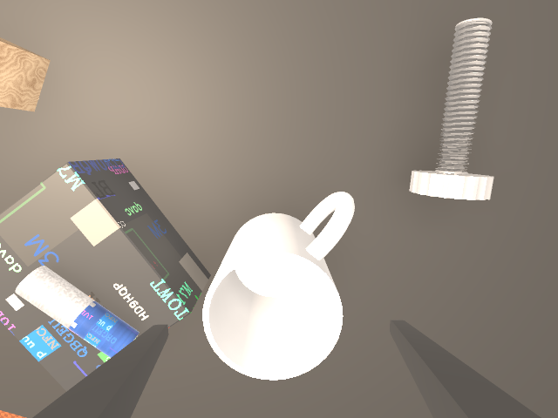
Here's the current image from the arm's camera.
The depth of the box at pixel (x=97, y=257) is 18.5 centimeters.
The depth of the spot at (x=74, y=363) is 19.7 centimeters.
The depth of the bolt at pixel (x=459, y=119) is 20.1 centimeters.
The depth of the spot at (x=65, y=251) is 18.4 centimeters.
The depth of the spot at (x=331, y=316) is 17.1 centimeters.
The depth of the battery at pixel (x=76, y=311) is 17.3 centimeters.
